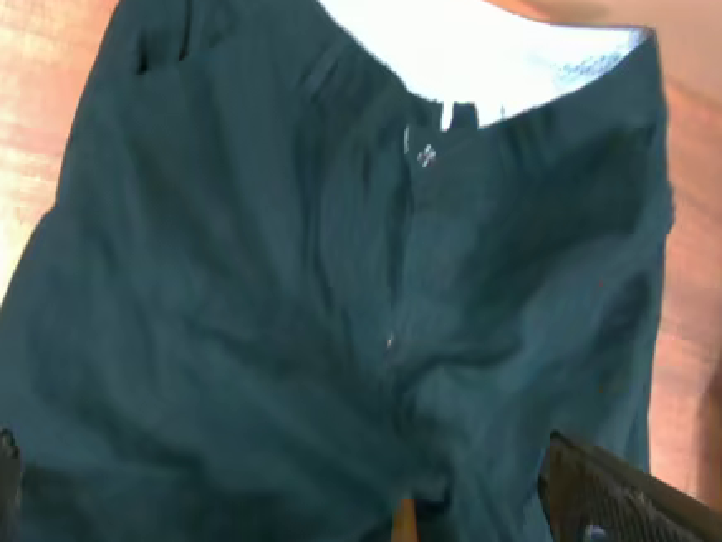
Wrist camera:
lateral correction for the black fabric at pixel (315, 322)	1.8 centimetres to the right
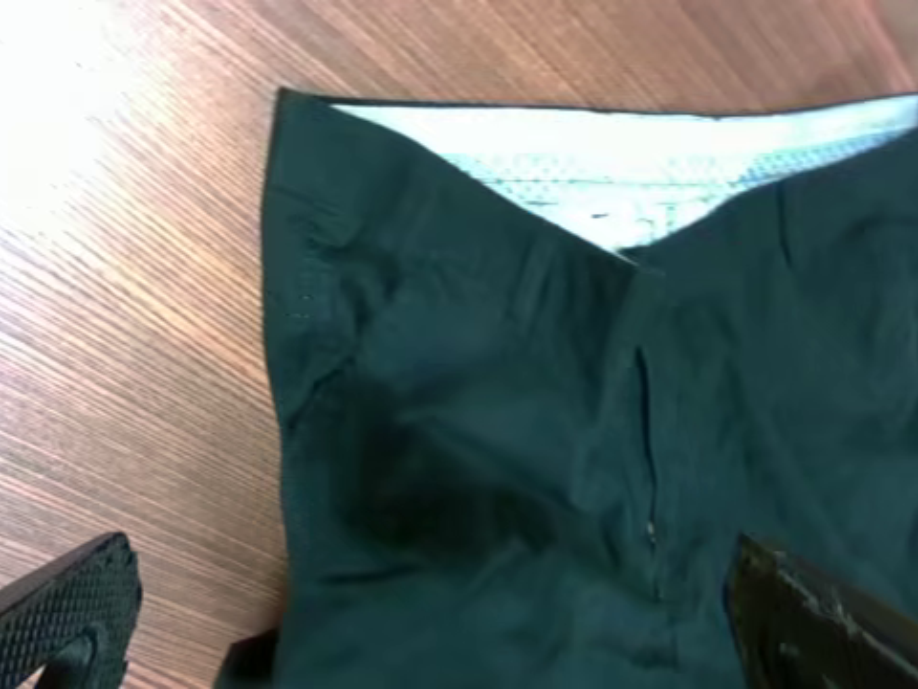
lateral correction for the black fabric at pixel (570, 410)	6.7 centimetres to the right
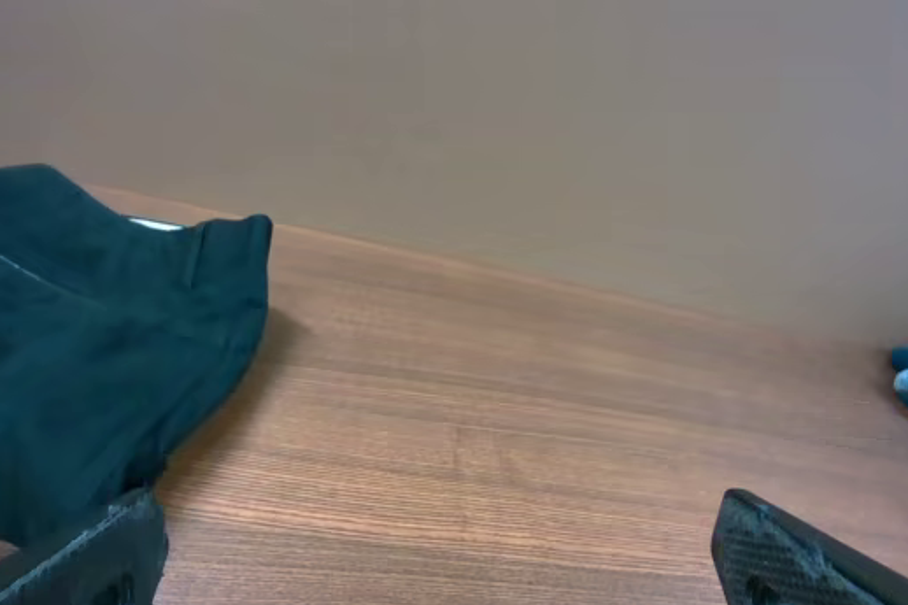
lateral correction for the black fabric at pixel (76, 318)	21.2 centimetres to the left
